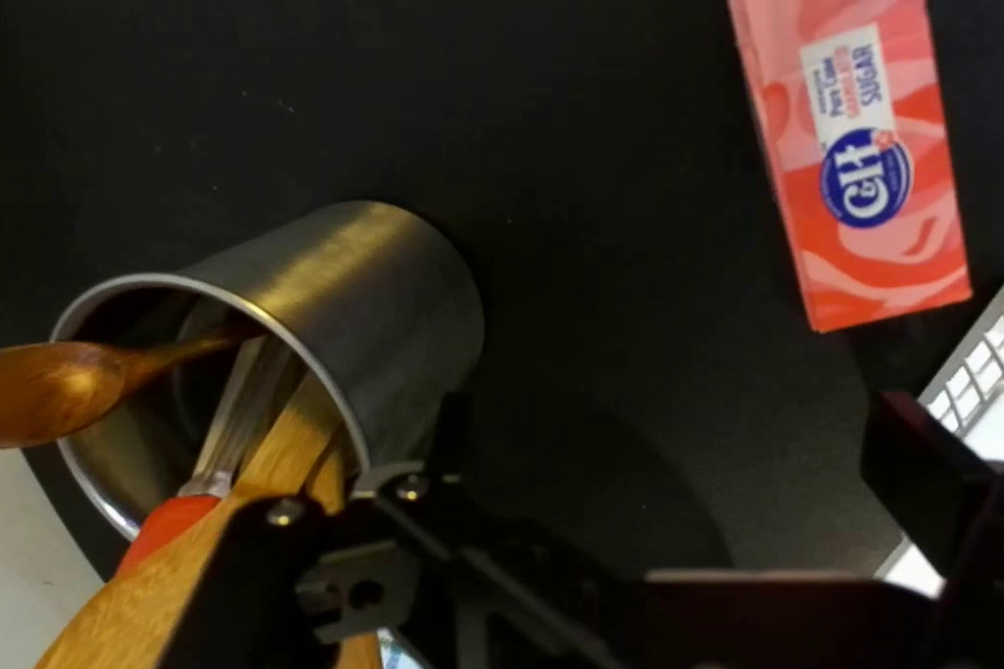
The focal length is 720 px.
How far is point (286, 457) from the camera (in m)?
0.273
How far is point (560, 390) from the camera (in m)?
0.414
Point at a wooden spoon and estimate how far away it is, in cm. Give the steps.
Position in the image: (26, 393)
Edge pixels: (84, 342), (93, 423)
Size in pixels = sqrt((93 - 84)**2 + (423 - 342)**2) = 81 px
Real size ~ 3.0 cm
Depth = focal length * real size / size in pixels = 720 * 3.0 / 81 = 26.7 cm
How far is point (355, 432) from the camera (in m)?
0.257
